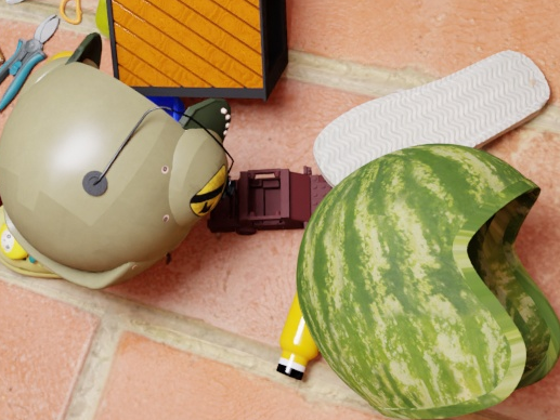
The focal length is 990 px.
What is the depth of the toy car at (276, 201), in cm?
110.4
